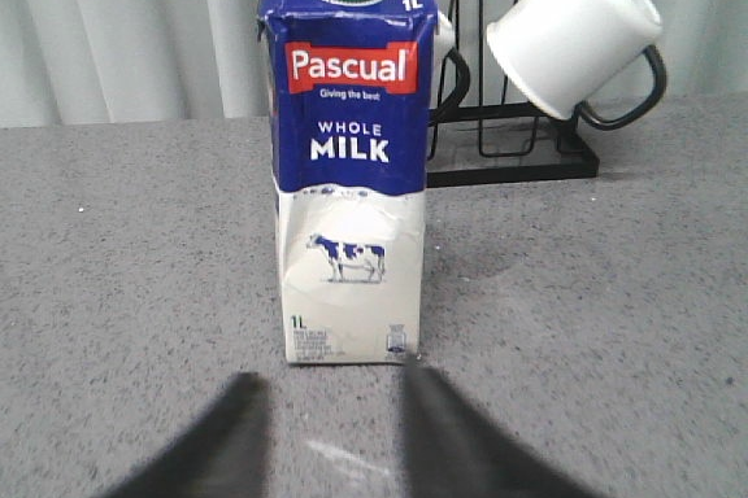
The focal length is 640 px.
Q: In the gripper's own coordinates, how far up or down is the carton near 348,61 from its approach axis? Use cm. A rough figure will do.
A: Up 6 centimetres.
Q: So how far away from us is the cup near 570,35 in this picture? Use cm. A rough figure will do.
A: 44 centimetres.
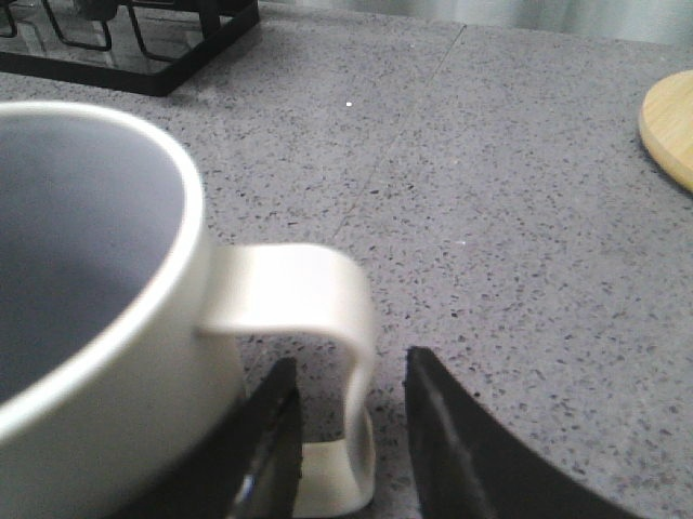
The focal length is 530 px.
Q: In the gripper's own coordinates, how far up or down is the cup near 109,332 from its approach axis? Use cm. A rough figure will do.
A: Up 4 centimetres.
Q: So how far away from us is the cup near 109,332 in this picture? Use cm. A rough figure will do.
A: 6 centimetres.
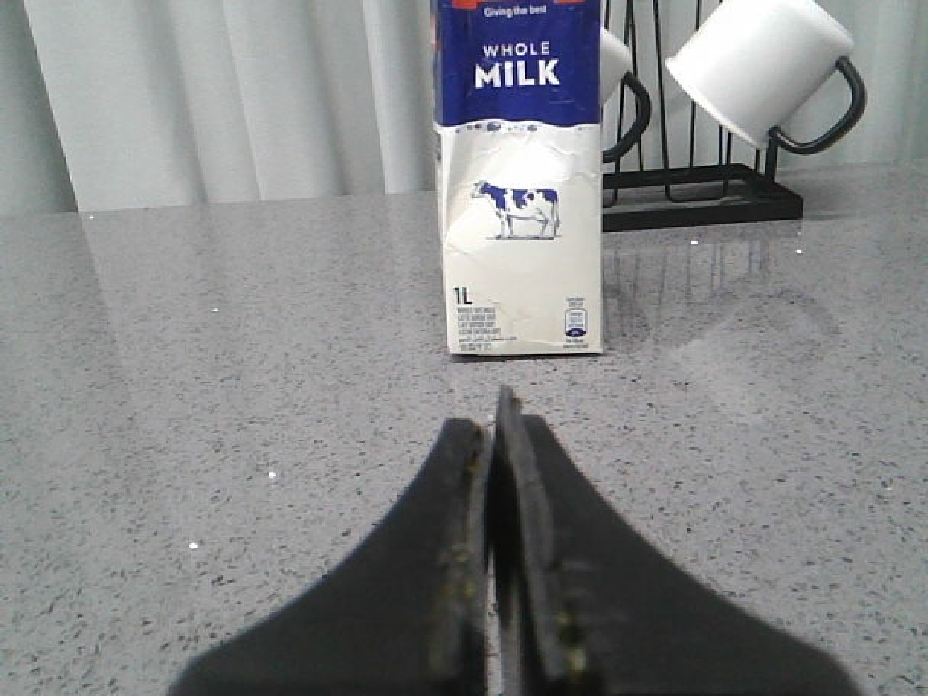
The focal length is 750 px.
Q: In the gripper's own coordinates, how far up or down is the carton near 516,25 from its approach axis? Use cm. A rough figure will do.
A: Up 7 centimetres.
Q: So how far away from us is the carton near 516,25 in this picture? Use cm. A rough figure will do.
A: 31 centimetres.
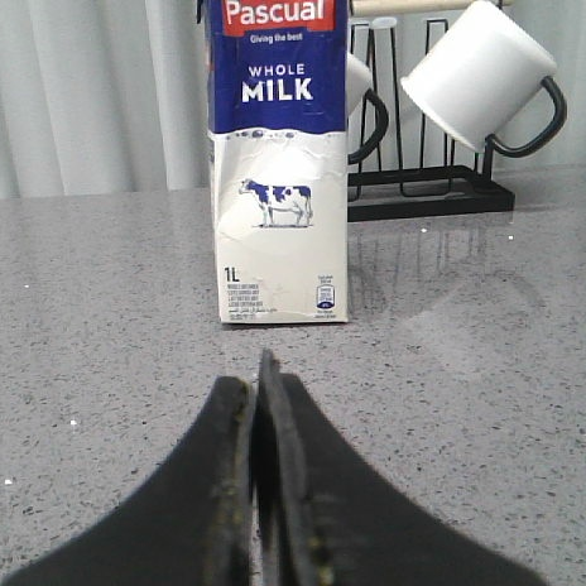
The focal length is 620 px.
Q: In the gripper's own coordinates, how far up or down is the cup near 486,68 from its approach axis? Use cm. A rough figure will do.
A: Up 5 centimetres.
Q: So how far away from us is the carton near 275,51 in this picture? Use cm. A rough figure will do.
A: 31 centimetres.
